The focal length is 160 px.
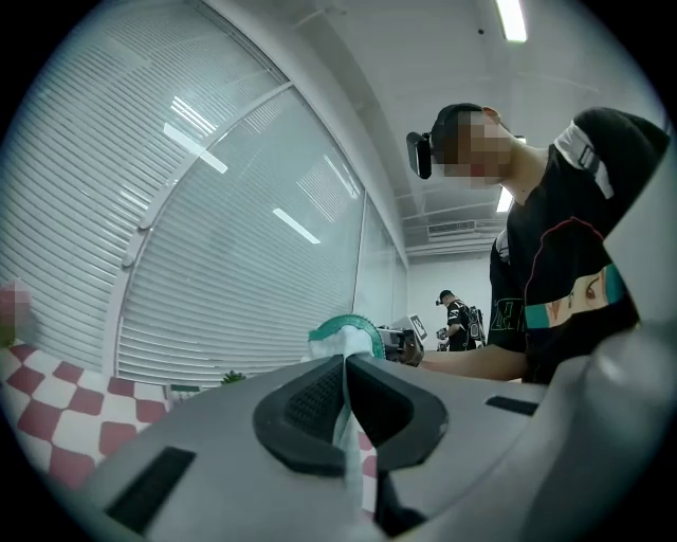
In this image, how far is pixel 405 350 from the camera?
258mm

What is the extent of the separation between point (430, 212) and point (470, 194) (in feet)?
2.465

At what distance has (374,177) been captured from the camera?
1657 millimetres

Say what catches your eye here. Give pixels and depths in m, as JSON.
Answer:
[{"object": "blinds", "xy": [211, 264], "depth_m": 0.403}]

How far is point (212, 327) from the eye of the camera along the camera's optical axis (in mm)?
388

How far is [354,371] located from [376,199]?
5.815 ft

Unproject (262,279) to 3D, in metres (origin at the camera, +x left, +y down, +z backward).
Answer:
(0.281, 0.026, -0.556)

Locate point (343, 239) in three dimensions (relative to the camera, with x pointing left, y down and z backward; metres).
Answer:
(-0.026, -0.220, -1.042)

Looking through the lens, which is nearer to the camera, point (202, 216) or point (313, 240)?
point (202, 216)

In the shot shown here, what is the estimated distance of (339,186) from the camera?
1.049 metres

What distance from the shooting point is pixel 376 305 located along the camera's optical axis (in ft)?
4.655

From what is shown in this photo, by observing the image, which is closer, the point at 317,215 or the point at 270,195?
the point at 270,195

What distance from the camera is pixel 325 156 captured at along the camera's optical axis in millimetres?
931

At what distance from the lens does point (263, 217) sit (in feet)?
1.859

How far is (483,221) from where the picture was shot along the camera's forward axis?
220.3cm

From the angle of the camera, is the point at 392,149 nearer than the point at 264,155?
No

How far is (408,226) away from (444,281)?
124.6 centimetres

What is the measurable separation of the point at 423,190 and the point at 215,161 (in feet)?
8.839
